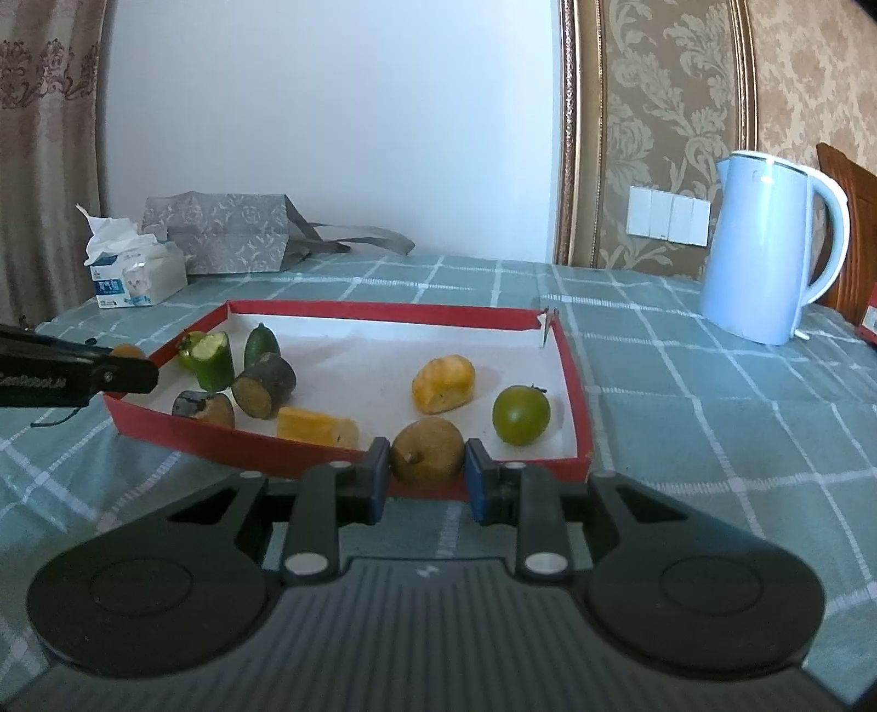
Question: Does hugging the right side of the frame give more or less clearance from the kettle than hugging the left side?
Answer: less

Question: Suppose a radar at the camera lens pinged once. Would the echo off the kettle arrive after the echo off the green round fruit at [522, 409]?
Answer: yes

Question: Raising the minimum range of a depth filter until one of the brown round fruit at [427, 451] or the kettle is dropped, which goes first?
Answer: the brown round fruit

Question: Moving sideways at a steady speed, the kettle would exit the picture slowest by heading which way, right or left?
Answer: left

